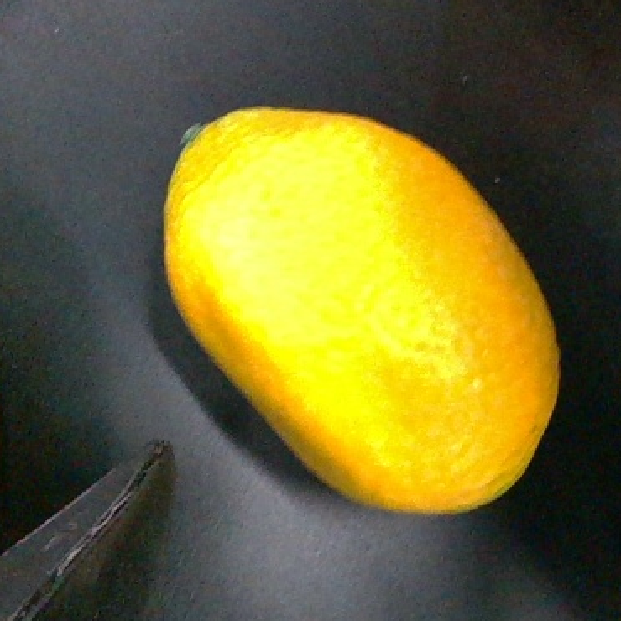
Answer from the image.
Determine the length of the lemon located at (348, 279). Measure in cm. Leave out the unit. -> 7.6
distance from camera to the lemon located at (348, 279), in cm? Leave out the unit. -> 9.4
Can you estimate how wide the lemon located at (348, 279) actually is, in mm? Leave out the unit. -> 50
